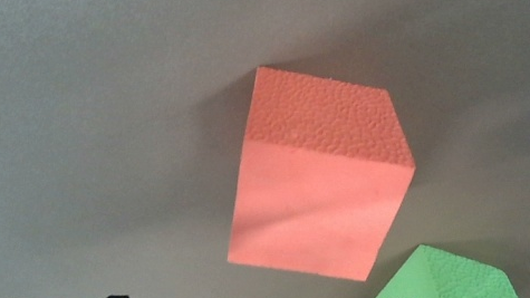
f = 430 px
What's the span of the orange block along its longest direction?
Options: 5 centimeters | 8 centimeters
8 centimeters
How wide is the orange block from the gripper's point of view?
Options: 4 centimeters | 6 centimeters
6 centimeters
